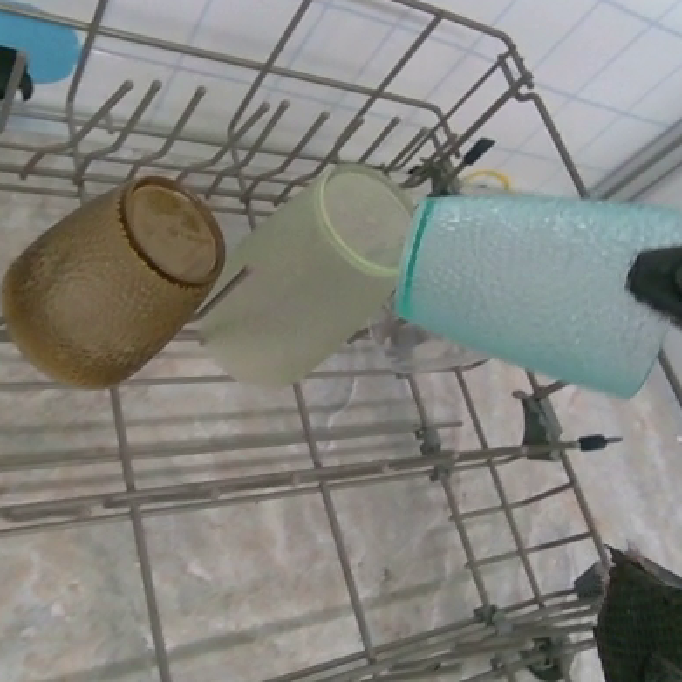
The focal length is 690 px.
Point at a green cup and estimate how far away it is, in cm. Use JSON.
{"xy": [302, 279], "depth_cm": 31.0}
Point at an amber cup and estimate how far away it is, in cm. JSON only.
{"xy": [112, 279], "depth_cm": 25.6}
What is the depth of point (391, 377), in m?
0.49
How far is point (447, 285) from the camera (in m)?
0.27
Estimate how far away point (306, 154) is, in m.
0.56
